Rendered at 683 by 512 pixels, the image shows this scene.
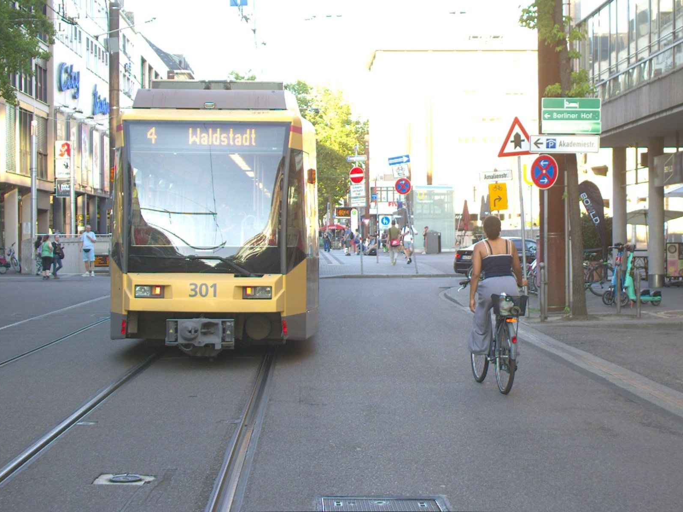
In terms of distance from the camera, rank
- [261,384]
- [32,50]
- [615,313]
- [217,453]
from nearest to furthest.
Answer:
[217,453] → [261,384] → [615,313] → [32,50]

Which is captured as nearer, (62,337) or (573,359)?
(573,359)

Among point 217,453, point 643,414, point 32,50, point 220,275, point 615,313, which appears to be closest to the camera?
point 217,453

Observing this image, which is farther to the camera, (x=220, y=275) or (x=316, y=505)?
(x=220, y=275)

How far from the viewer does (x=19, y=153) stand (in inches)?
2707

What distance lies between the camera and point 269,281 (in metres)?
16.1

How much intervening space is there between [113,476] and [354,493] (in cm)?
163

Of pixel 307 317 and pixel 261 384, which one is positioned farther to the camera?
pixel 307 317

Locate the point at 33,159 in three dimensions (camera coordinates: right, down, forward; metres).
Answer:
(-15.39, -4.78, 73.25)

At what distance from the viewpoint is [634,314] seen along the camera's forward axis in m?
26.6

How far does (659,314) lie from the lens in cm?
2606

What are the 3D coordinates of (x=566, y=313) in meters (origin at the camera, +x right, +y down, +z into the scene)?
(4.28, 1.09, 27.77)

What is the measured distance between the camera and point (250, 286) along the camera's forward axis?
52.5ft

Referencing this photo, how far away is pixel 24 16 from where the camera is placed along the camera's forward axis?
37.1 meters

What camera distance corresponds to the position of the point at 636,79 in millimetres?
37118

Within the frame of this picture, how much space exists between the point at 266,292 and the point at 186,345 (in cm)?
106

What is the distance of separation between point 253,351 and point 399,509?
33.8 ft

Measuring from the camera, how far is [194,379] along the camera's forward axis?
51.4ft

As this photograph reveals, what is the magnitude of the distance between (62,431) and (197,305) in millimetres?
4528

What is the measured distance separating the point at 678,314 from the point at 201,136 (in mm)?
12204

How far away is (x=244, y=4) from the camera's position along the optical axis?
2580 cm

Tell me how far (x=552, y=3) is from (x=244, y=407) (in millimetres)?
14450

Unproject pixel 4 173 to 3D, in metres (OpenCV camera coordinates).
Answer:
(-15.32, -3.74, 66.60)
